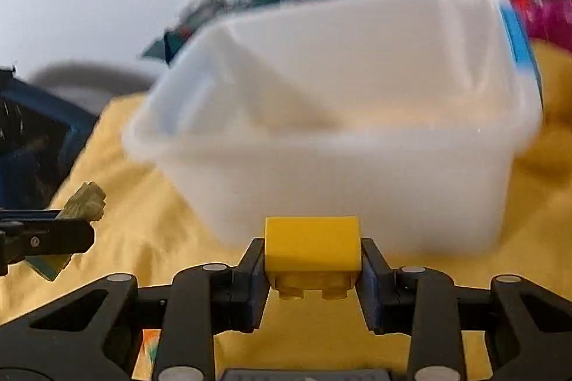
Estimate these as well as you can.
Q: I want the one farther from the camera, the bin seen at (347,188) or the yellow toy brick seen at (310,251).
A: the bin
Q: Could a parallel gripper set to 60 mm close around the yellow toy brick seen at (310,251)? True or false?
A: true
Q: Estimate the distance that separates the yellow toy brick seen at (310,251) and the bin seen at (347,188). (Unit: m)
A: 0.146 m
